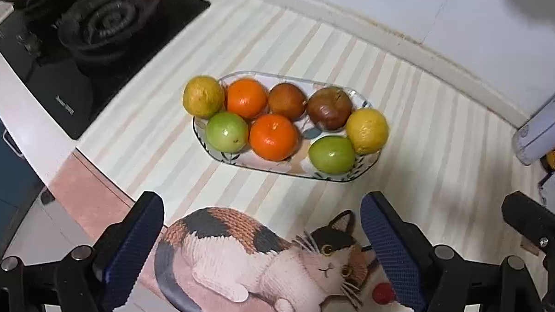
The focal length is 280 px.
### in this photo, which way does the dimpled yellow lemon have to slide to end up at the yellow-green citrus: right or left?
left

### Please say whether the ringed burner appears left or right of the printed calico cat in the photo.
left

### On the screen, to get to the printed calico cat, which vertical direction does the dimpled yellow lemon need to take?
down

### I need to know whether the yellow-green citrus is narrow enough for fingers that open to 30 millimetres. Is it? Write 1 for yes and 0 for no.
0

